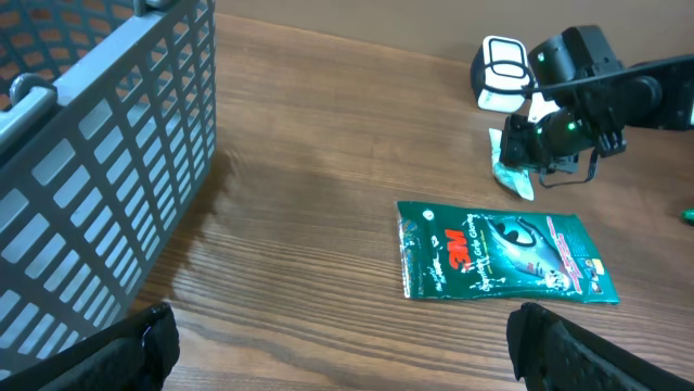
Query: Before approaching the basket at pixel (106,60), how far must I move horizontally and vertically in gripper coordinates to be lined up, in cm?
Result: You'd move 14.5 centimeters left and 5.3 centimeters up.
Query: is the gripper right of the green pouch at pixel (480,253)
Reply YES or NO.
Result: NO
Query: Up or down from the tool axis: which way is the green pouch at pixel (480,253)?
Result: The gripper should go down.
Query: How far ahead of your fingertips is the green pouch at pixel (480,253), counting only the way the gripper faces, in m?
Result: About 0.313 meters.
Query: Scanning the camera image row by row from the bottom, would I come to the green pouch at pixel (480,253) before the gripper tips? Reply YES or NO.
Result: NO.
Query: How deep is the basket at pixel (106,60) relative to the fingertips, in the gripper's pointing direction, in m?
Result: It's 0.153 meters.
